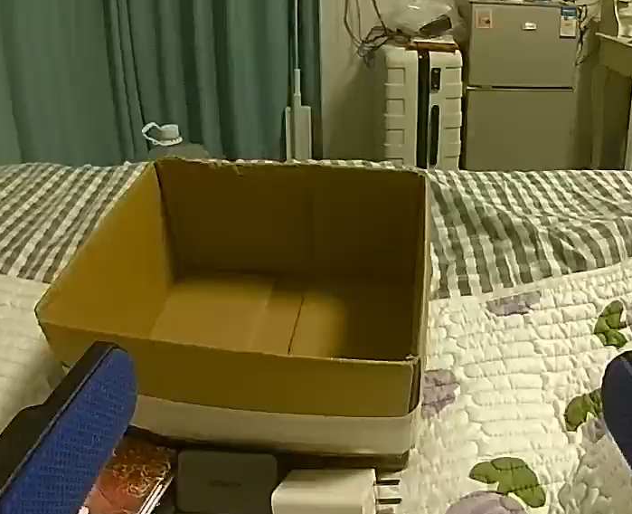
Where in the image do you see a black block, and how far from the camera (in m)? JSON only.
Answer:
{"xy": [227, 482], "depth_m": 0.303}

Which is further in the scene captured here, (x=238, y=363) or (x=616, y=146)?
(x=616, y=146)

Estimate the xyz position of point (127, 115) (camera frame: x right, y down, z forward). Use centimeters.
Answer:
(-83.1, -59.1, 227.3)

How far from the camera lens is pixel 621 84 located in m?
1.81

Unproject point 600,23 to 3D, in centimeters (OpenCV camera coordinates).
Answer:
(113.0, -91.0, 187.0)

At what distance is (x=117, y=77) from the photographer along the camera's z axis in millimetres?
2187

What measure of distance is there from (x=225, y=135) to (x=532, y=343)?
83.05 inches

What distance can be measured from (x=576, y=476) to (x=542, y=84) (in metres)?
1.75

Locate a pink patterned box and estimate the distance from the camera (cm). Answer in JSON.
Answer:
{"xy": [132, 485], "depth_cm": 30.4}

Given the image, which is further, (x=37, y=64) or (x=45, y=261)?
(x=37, y=64)

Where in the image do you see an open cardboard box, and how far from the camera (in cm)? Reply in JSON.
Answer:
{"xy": [248, 295], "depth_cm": 45.9}

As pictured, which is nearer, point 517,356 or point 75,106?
point 517,356

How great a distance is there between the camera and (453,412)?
0.36 meters

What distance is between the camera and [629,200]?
1.797ft

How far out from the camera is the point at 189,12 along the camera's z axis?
210.5 centimetres

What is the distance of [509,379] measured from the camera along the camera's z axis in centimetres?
37.5

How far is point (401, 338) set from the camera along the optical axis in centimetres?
41.1

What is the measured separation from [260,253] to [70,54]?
177.8 centimetres

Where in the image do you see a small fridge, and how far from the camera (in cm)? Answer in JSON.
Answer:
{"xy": [519, 87], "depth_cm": 175.8}

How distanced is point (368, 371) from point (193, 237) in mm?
247

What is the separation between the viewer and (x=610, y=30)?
5.875ft
